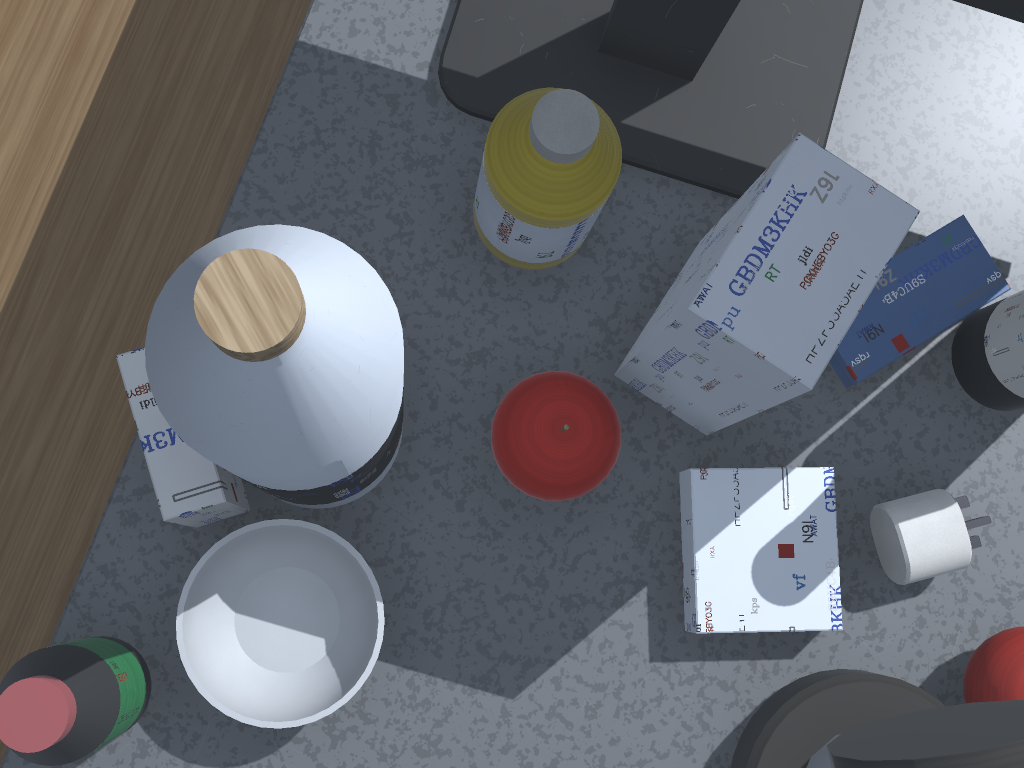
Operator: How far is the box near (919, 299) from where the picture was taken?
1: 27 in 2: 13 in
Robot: 1: 27 in
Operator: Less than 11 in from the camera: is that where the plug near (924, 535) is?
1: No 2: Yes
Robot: 1: No
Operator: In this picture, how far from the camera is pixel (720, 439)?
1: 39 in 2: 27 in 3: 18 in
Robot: 2: 27 in
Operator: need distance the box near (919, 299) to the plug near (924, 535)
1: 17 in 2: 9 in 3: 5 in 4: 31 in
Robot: 3: 5 in
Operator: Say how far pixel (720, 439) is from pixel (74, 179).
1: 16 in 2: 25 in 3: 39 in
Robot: 2: 25 in
